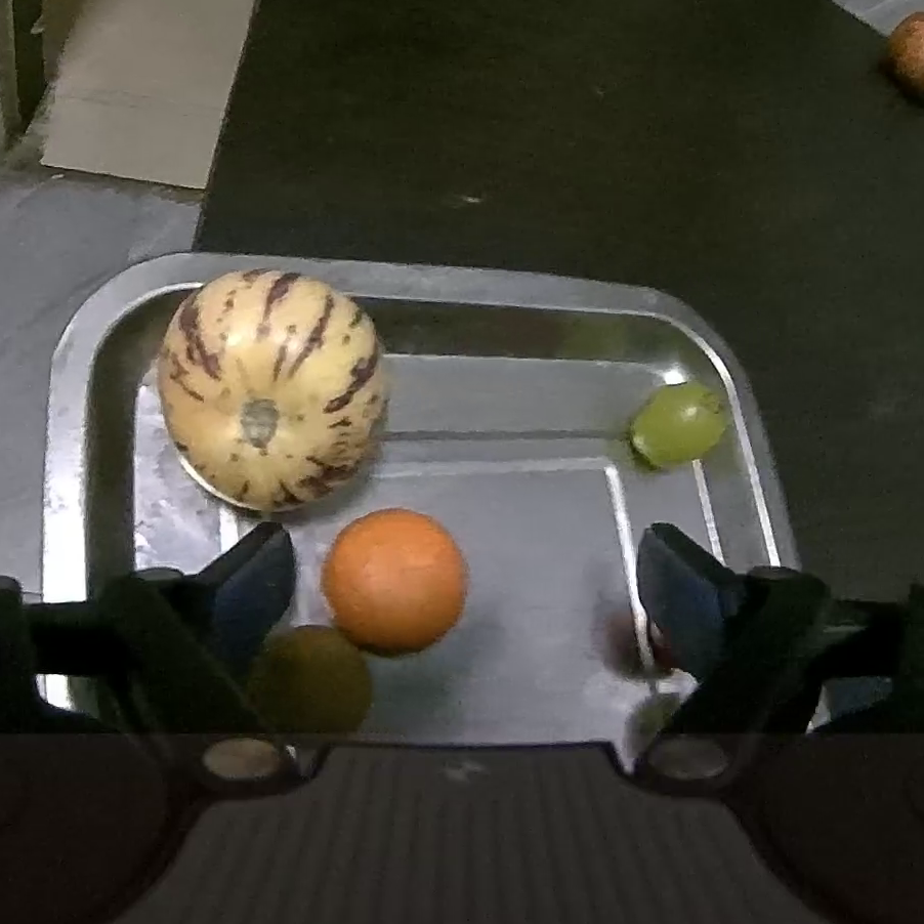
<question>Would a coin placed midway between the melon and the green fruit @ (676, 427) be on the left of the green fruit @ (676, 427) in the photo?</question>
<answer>yes</answer>
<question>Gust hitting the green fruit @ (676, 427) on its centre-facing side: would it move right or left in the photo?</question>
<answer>right</answer>
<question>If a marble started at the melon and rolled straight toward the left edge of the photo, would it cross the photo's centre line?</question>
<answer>no</answer>
